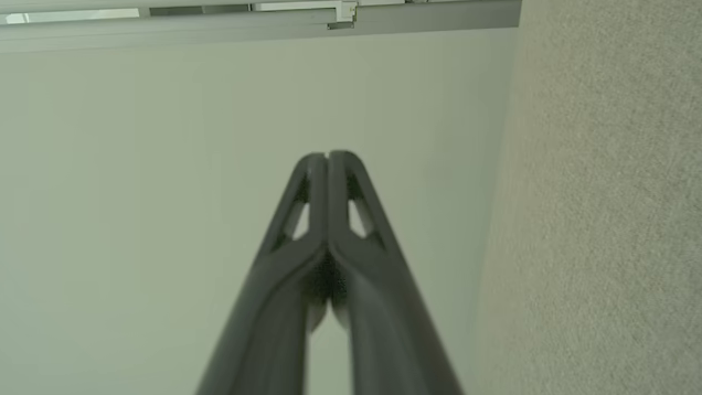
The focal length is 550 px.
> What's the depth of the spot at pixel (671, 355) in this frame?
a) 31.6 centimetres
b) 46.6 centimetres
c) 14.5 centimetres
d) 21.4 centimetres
d)
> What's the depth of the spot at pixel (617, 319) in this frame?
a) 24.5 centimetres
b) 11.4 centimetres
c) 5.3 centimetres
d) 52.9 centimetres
a)
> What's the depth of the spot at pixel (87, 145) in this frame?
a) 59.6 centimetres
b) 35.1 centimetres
a)
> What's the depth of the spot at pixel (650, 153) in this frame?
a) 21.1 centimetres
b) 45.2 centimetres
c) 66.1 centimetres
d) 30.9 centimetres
a)
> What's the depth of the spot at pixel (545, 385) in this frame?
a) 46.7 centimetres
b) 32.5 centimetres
b)
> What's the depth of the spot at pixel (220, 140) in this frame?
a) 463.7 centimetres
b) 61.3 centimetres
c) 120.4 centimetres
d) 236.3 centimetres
b)
